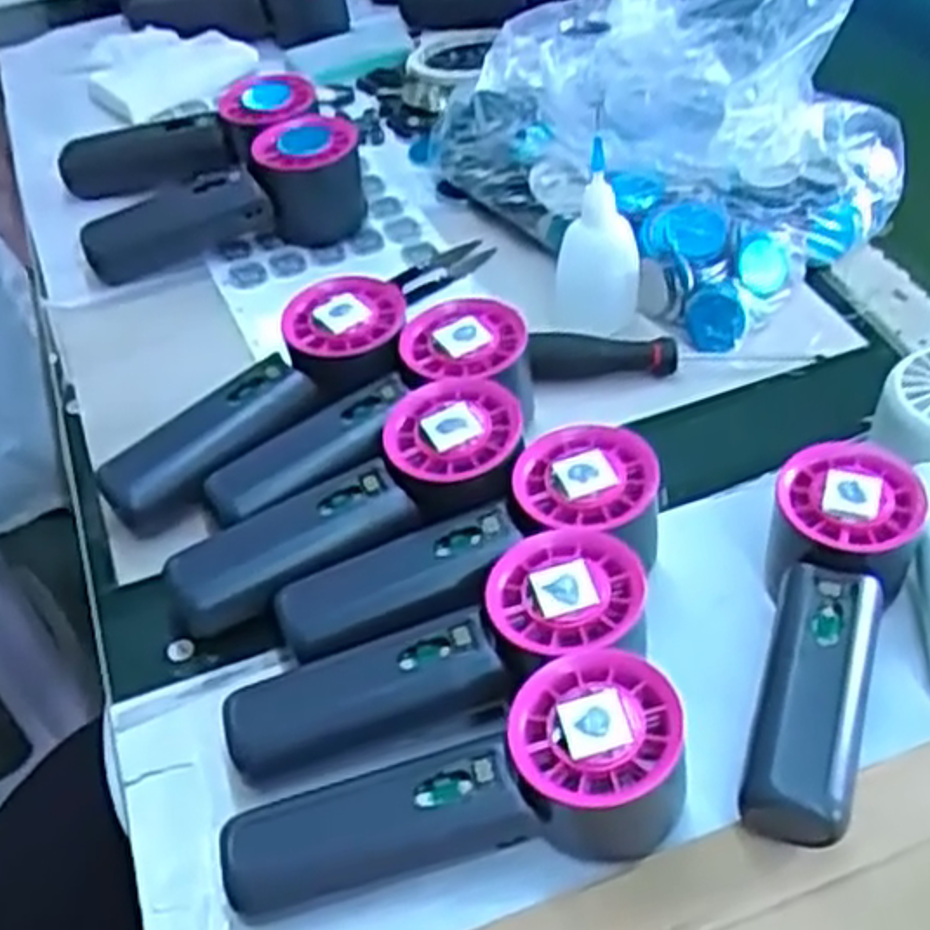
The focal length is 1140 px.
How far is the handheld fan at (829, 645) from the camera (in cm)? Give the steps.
Endpoints: (859, 441), (810, 847)
True size ≈ 15.3 cm
Size in the image = √((859 - 810)² + (847 - 441)²) = 409 px
Distance = focal length · true size / size in the image = 1140 · 15.3 / 409 = 42.6 cm
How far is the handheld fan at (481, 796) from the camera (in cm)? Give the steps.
Endpoints: (221, 832), (685, 758)
True size ≈ 15.7 cm
Size in the image = √((685 - 221)² + (832 - 758)²) = 470 px
Distance = focal length · true size / size in the image = 1140 · 15.7 / 470 = 38.1 cm
